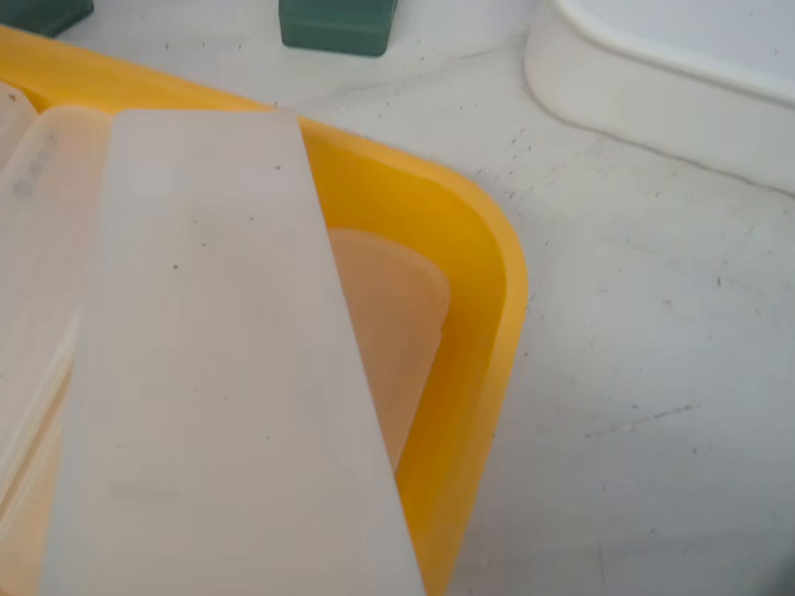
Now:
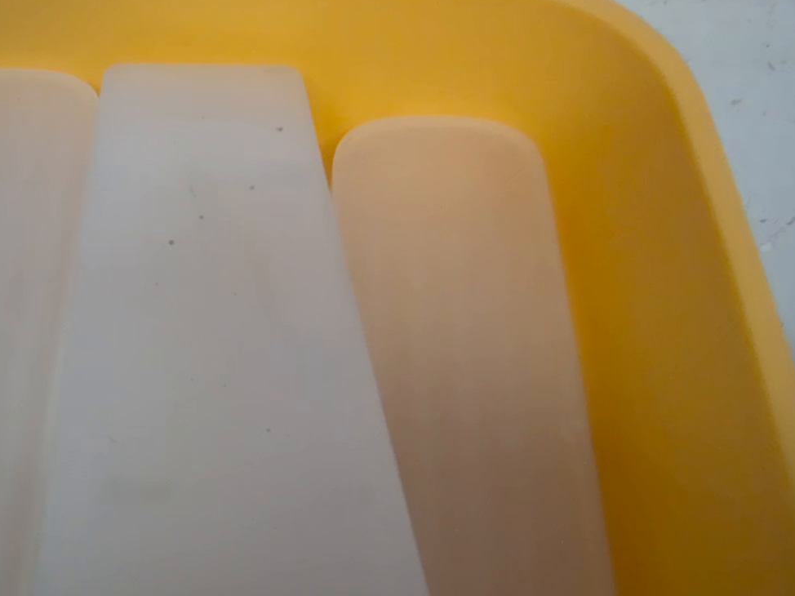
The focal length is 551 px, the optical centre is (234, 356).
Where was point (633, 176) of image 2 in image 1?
[475, 343]
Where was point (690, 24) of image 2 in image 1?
[668, 221]
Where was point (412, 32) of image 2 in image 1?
[372, 182]
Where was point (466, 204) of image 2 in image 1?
[377, 315]
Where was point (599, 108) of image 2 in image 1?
[480, 284]
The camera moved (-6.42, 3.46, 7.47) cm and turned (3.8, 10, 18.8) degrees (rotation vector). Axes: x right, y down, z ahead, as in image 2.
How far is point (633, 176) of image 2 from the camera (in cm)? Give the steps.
In image 1: (475, 343)
Lens distortion: small, but non-square pixels can throw off triangulation
Estimated depth ~ 16.2 cm
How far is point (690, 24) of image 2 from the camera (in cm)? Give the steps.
In image 1: (668, 221)
Lens distortion: small, but non-square pixels can throw off triangulation
Estimated depth ~ 25.0 cm
